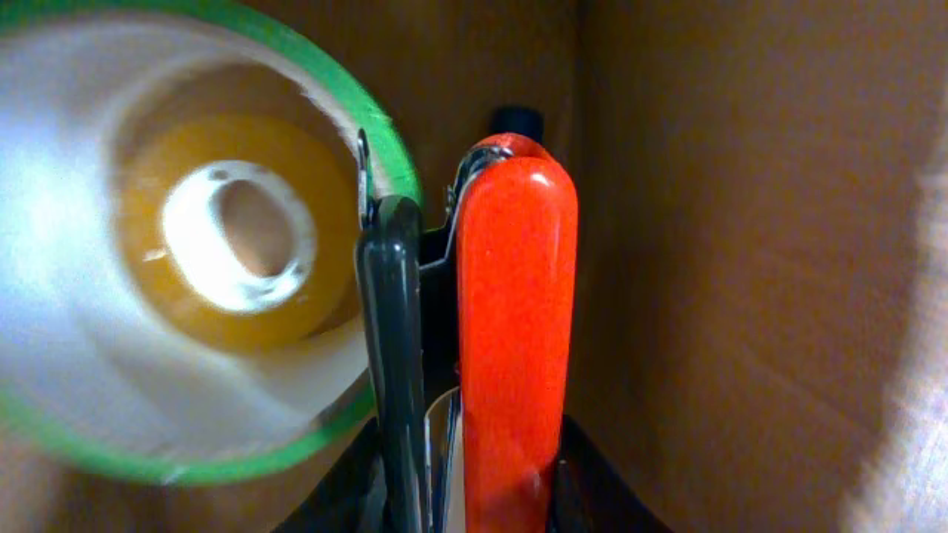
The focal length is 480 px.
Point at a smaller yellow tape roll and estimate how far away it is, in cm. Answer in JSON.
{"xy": [248, 138], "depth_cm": 13.2}
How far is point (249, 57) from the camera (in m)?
0.12
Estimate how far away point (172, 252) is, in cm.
13.7
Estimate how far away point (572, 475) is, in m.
0.07
